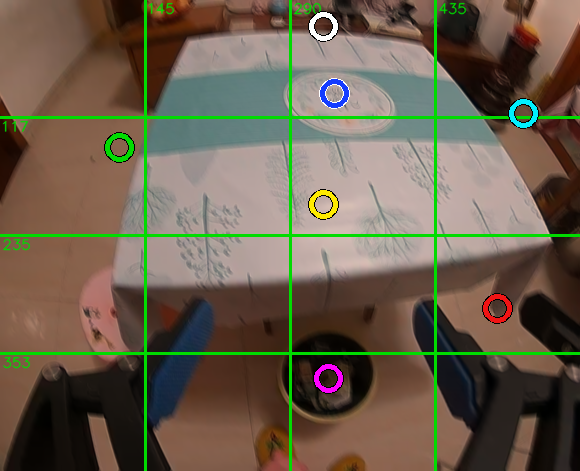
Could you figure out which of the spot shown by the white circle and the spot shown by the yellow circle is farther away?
the spot shown by the white circle

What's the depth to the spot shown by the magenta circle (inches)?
about 29.4 in

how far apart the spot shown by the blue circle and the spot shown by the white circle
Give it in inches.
about 52.6 in

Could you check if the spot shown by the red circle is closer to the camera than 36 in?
yep

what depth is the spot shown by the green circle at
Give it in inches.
about 54.8 in

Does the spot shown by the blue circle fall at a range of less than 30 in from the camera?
yep

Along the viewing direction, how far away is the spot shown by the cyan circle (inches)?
about 65.0 in

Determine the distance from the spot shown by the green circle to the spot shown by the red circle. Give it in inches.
about 69.3 in

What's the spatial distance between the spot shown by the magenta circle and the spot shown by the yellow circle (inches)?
about 22.3 in

